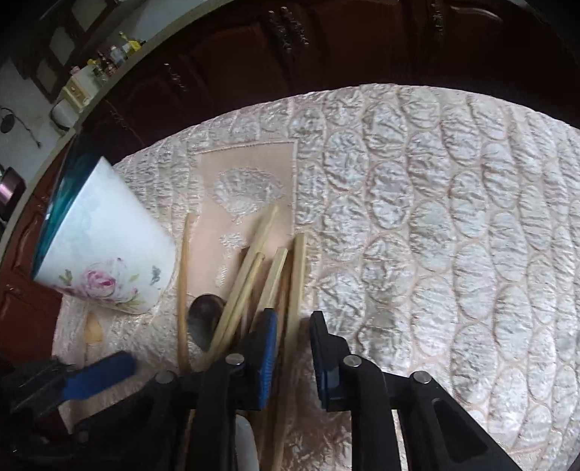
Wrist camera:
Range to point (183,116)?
77.2 cm or so.
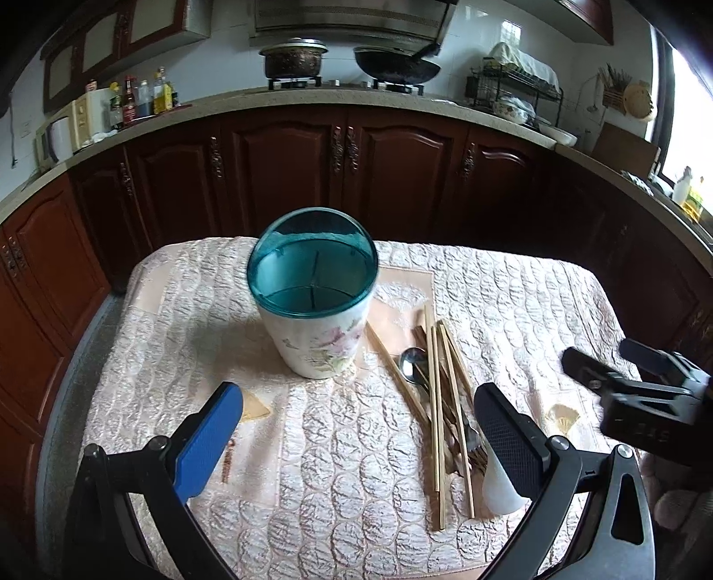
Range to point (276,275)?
27.1 cm or so.
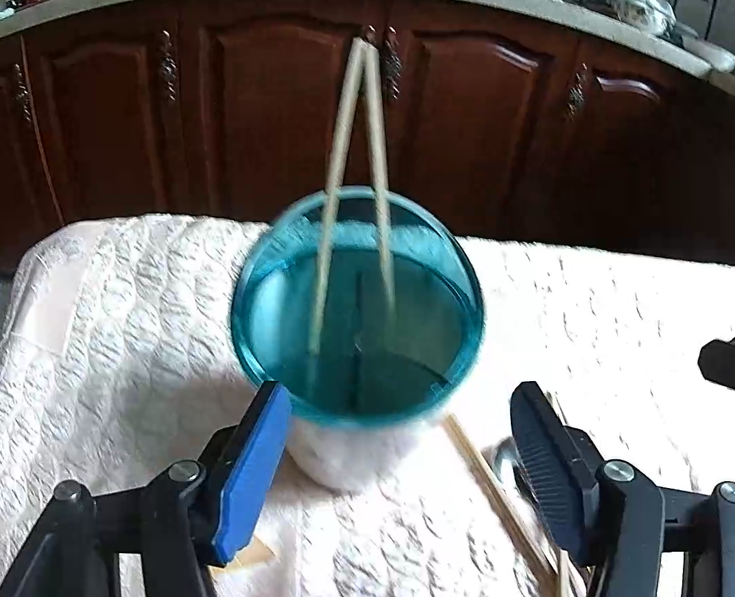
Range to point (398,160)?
86.7 cm or so.
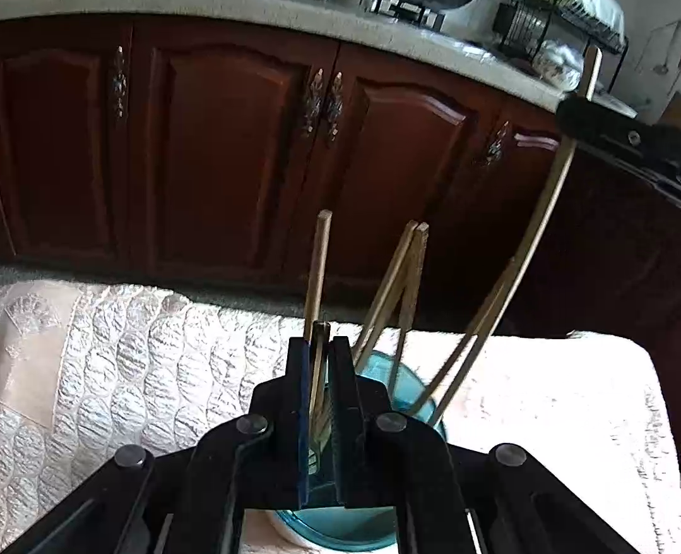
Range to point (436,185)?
91.2 cm or so.
